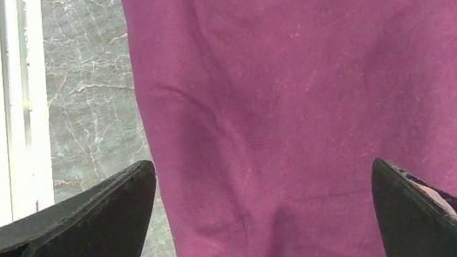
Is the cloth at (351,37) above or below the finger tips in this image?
Above
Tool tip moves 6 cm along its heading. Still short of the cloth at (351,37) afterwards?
Yes
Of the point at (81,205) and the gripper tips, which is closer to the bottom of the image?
The point at (81,205)
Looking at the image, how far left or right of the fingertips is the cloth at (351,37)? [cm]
5.5 cm to the right
